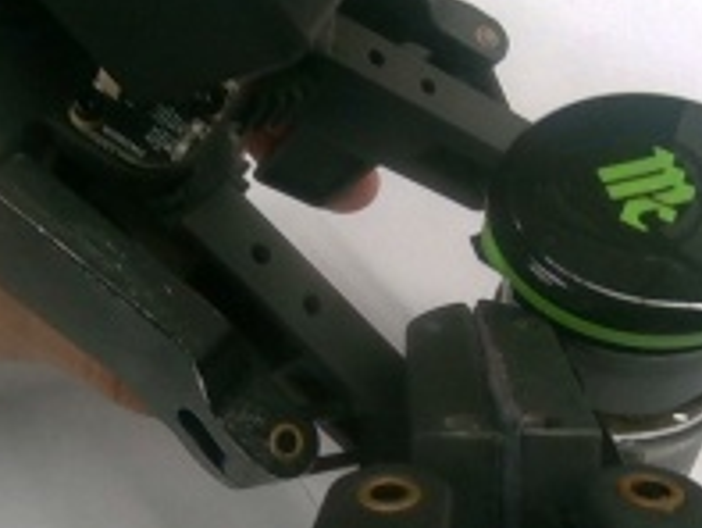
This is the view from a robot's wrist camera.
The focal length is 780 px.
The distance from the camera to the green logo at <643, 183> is 0.10 meters.
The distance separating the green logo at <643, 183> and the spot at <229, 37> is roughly 0.05 meters.
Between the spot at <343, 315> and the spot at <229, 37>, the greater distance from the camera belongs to the spot at <343, 315>.
